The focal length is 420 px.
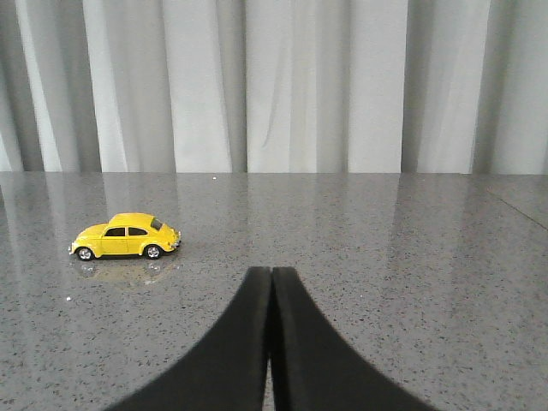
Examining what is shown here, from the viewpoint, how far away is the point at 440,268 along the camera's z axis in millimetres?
424

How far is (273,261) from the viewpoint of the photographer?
17.12 inches

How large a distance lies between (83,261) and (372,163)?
50.6 cm

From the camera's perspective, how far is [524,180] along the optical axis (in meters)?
0.717

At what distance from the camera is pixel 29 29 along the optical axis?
688 millimetres

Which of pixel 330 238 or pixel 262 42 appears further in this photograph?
pixel 262 42

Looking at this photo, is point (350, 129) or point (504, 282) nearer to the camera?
point (504, 282)

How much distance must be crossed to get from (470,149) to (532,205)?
17.8 cm

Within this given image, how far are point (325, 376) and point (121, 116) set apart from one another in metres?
0.756

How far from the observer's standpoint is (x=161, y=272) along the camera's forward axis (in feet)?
1.361

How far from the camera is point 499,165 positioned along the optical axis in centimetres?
76.2

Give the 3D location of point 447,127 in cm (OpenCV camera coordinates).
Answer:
(30.3, -11.8, 72.9)

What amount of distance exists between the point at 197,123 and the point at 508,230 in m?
0.506

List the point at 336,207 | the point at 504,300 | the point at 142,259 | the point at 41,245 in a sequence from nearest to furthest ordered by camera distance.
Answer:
1. the point at 504,300
2. the point at 142,259
3. the point at 41,245
4. the point at 336,207

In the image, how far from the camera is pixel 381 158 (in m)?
0.753

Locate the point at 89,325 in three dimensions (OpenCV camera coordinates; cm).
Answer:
(-14.2, 10.2, 33.2)

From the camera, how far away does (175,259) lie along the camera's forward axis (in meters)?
0.441

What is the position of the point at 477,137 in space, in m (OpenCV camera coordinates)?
(0.370, -0.105, 0.763)

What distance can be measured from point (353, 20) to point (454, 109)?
0.227 metres

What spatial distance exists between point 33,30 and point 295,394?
31.31 inches

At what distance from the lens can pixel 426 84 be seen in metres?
0.717

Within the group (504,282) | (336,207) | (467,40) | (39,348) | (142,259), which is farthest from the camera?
(467,40)

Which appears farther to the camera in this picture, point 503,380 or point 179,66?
point 179,66
